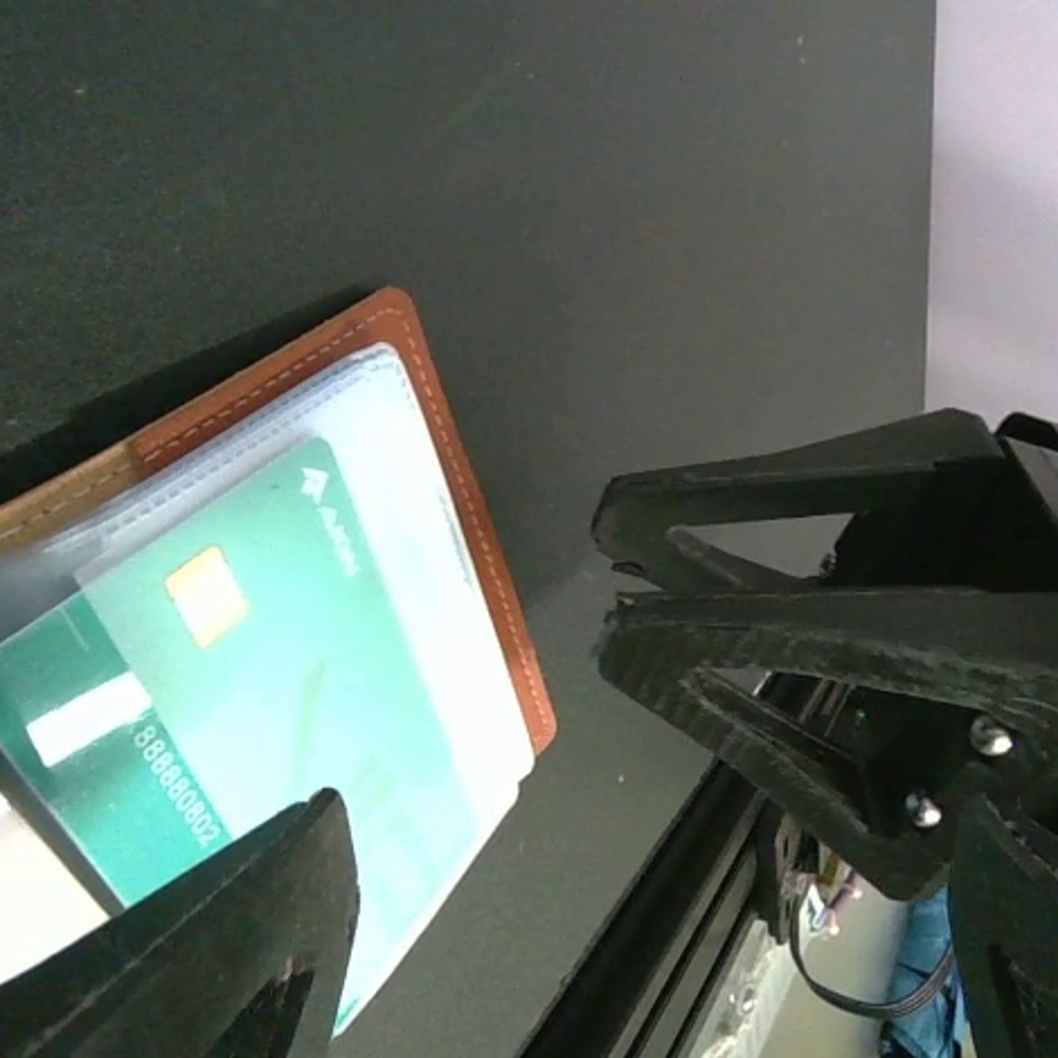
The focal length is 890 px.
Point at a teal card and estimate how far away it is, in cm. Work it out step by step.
Position in the image: (232, 674)
Edges: (107, 880), (413, 658)
Apparent size = √((413 − 107)² + (880 − 658)²) = 378 px
Physical size ≈ 5.6 cm
Depth = focal length × physical size / apparent size = 890 × 5.6 / 378 = 13.2 cm
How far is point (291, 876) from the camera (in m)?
0.079
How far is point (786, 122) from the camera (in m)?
0.308
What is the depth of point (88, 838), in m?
0.104
